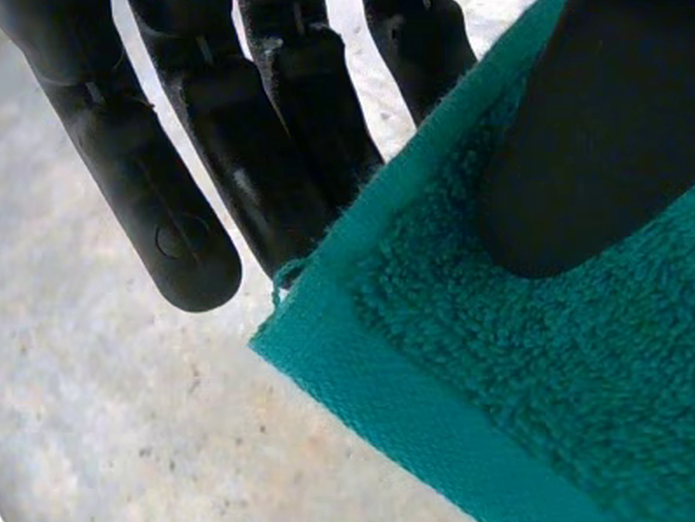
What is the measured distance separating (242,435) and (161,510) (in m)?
0.097

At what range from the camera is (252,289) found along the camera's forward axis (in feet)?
2.253

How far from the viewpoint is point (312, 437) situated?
23.06 inches

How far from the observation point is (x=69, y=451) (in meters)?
0.677

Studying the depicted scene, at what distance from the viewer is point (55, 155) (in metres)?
0.915

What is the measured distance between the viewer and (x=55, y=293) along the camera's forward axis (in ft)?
2.595

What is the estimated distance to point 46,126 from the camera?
0.953 m

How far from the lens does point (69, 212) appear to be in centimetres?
84.9

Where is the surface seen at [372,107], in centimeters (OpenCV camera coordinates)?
(2.7, -16.3, 74.5)

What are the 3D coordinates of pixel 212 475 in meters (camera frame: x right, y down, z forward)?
(-0.119, 0.190, 0.604)

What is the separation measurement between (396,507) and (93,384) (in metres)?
0.352

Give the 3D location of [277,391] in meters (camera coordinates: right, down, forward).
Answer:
(-0.063, 0.119, 0.621)

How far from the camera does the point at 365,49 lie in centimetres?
78.9

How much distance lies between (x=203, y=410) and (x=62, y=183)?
40.5cm

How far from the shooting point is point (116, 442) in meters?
0.660
